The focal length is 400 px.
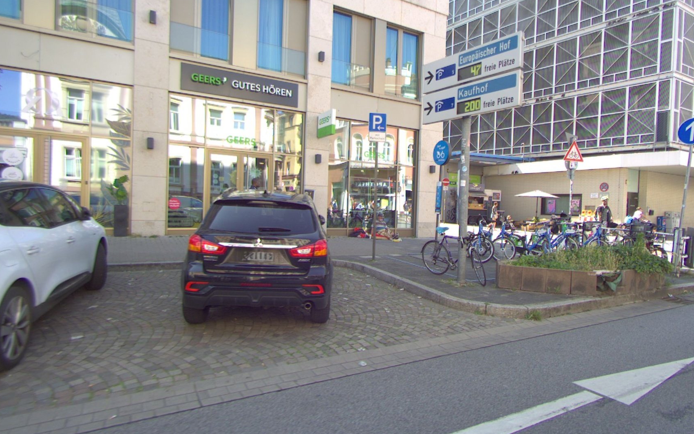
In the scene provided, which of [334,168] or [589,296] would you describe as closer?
[589,296]

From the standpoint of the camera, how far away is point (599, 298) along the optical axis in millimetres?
6691

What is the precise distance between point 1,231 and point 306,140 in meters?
10.1

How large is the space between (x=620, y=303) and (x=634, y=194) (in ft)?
75.7

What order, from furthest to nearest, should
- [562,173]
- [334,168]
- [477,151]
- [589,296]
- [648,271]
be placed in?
[334,168], [477,151], [562,173], [648,271], [589,296]

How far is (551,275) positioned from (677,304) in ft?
6.76

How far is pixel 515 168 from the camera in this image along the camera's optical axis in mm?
29740

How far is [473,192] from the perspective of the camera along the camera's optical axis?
2872 cm

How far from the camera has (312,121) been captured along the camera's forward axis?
533 inches

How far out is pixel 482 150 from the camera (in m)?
34.9

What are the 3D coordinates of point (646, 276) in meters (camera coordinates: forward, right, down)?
(7.39, 5.66, 1.08)

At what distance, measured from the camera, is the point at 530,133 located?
3145 cm

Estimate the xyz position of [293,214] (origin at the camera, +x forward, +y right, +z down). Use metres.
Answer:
(5.34, -0.70, -0.03)

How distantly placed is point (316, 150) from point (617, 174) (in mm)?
20107

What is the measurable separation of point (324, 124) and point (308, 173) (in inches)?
66.1

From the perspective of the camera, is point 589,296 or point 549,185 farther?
point 549,185

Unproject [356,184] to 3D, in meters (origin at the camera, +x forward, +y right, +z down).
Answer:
(44.87, 1.09, -3.46)

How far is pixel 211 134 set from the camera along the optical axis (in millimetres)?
34959

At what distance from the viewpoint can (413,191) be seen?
52.2 feet

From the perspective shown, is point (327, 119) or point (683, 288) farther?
point (327, 119)

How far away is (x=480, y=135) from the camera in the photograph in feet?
115

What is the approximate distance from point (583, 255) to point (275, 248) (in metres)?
6.20

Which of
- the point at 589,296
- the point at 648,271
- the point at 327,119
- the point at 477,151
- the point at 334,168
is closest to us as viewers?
the point at 589,296
